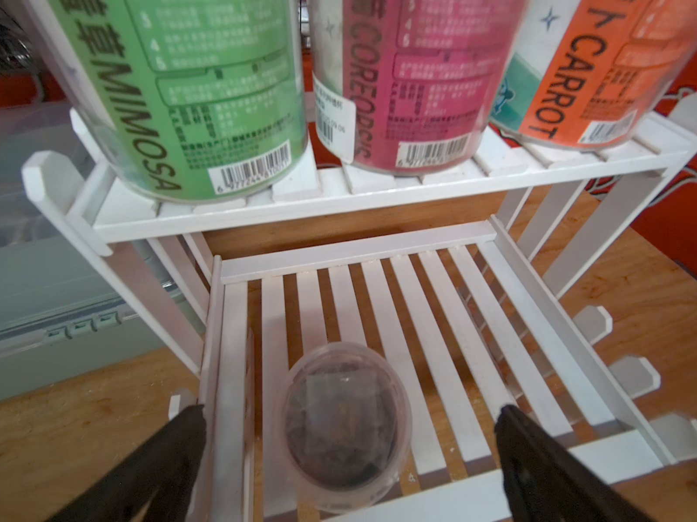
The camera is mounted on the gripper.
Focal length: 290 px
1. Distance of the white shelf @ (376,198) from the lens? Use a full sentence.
Seen from the camera, the white shelf @ (376,198) lies at a depth of 5.0 inches.
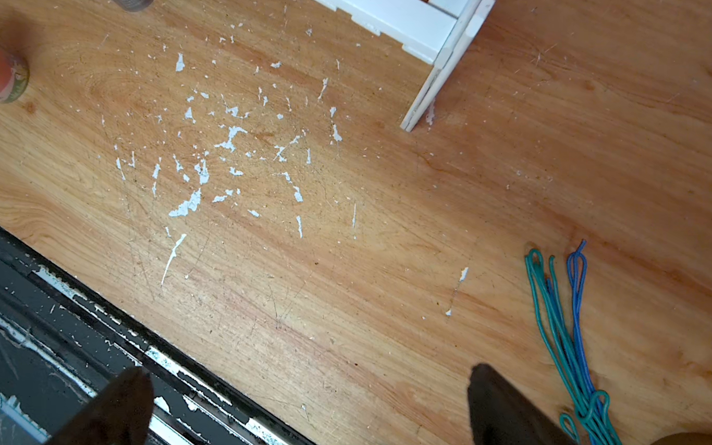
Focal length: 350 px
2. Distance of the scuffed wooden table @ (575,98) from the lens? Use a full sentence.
Seen from the camera, the scuffed wooden table @ (575,98) lies at a depth of 13.1 inches.
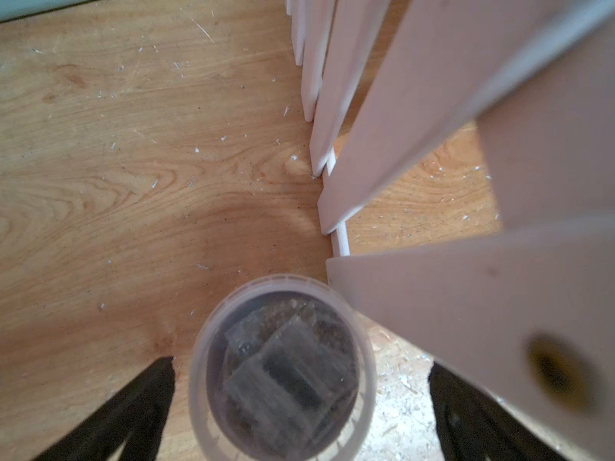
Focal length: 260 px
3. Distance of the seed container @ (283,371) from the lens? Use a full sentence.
Seen from the camera, the seed container @ (283,371) lies at a depth of 3.9 inches.
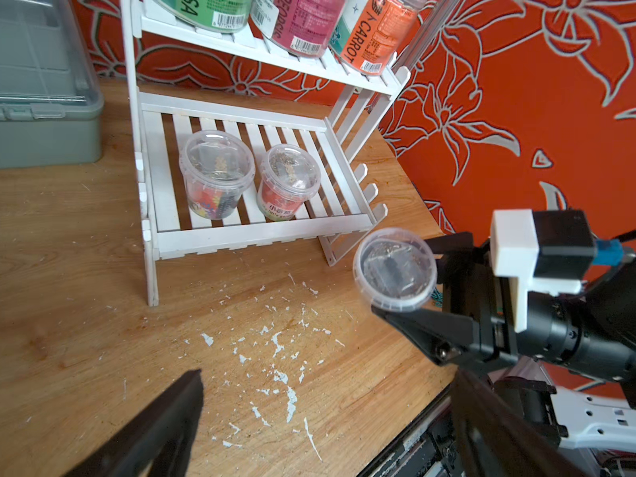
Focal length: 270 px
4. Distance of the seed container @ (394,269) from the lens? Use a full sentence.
Seen from the camera, the seed container @ (394,269) lies at a depth of 8.9 inches.
